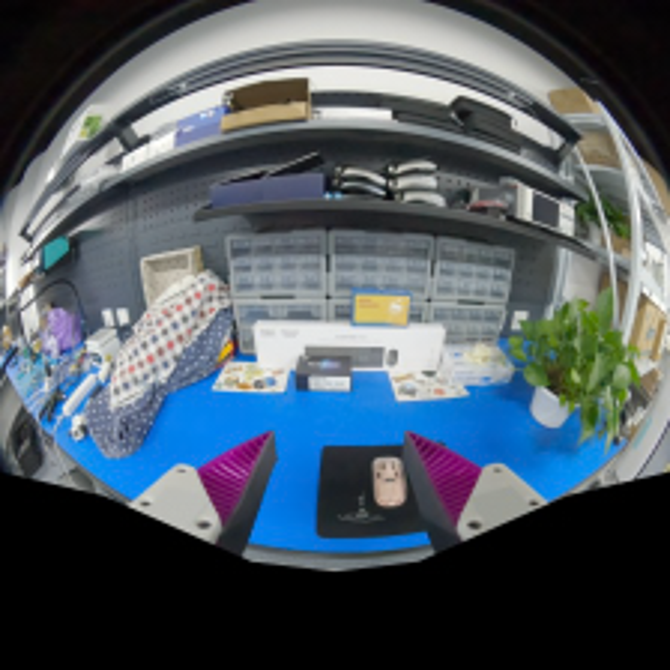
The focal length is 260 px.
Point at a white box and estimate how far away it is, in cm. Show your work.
Pixel: (276, 342)
Edges: (255, 343), (440, 347)
Size in pixels = sqrt((440 - 255)**2 + (347 - 343)**2) = 185 px
True size ~ 53.7 cm
Distance = focal length * true size / size in pixels = 260 * 53.7 / 185 = 75.5 cm
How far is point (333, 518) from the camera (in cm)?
34.9
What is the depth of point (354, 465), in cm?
45.8
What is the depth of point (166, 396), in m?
0.619
